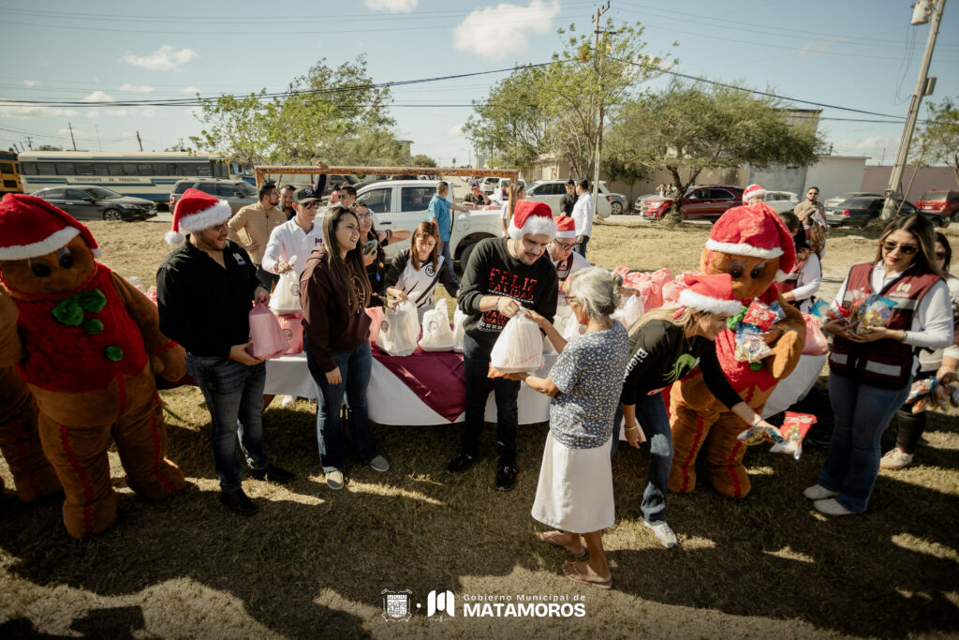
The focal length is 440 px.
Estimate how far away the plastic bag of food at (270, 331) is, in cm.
267.0
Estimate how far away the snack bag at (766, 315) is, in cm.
268.4
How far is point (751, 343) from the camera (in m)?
2.69
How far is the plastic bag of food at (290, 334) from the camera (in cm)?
351.2
